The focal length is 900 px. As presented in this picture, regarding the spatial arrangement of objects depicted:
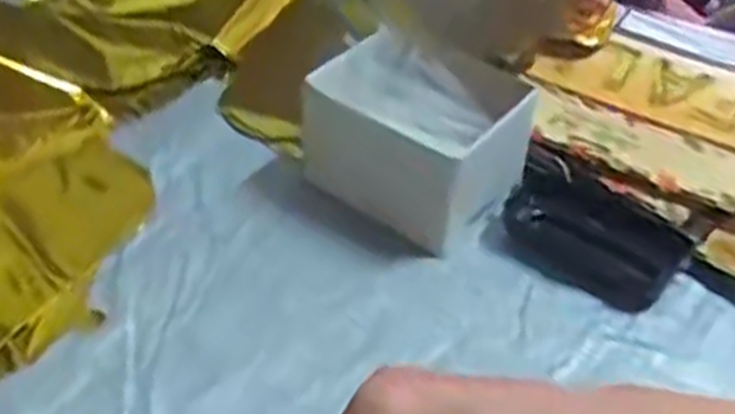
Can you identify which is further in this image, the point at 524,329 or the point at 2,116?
the point at 2,116

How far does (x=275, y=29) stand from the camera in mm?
724

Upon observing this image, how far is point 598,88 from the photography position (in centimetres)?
61.4

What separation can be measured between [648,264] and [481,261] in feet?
0.326

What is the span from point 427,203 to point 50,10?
36.7 cm

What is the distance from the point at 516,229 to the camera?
557 mm

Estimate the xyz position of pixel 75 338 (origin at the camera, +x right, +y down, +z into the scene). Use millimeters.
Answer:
(-163, 73, 499)

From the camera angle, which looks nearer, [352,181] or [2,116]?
[352,181]

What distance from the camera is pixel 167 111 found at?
659 mm

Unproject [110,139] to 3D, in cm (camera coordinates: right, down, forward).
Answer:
(-18.0, -4.7, 62.7)

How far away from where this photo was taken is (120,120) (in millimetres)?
643

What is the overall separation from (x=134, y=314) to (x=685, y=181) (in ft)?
1.110

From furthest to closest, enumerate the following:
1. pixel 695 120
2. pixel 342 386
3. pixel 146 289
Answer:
pixel 695 120
pixel 146 289
pixel 342 386

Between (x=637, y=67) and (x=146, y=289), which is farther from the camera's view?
(x=637, y=67)

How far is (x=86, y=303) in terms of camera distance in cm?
51.5

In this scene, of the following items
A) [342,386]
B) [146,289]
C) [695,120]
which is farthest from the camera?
[695,120]

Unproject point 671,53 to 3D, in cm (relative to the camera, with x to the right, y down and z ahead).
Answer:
(21.4, -10.8, 64.3)

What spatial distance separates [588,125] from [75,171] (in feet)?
1.116

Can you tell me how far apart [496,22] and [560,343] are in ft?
0.785

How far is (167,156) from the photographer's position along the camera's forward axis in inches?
24.39

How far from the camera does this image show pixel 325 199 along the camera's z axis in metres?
0.575

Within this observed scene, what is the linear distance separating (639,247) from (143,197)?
31.4cm

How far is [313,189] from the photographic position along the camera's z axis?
0.580 meters
